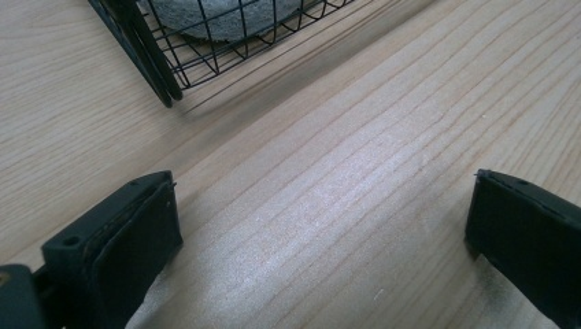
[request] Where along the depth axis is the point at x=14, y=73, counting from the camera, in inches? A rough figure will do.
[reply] Approximately 5 inches.
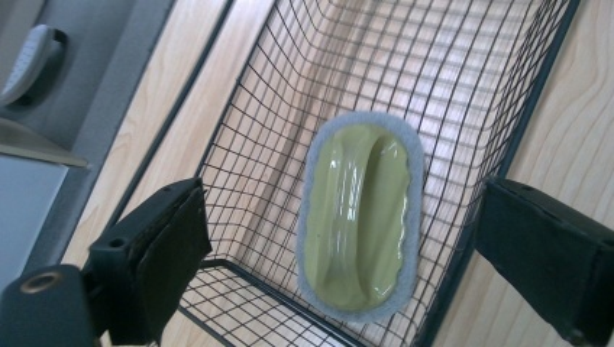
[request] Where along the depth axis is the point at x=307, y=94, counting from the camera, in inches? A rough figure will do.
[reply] Approximately 10 inches.
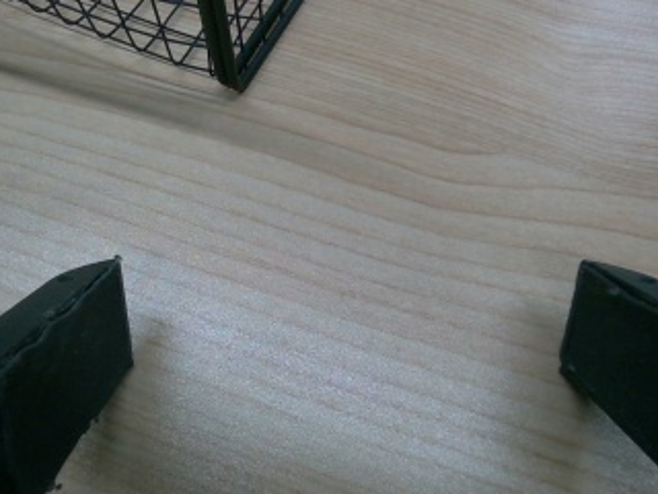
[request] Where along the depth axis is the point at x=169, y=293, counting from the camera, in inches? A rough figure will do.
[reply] Approximately 4 inches.
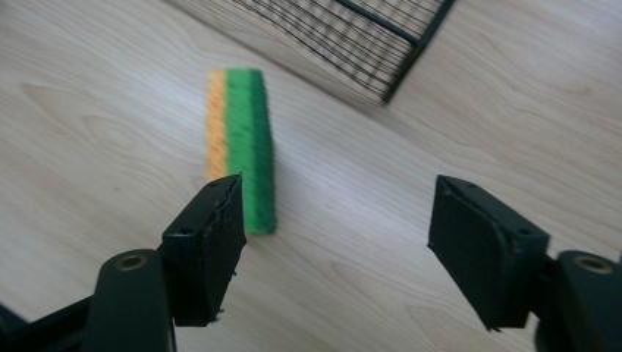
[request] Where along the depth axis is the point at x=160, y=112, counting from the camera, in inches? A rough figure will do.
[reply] Approximately 10 inches.
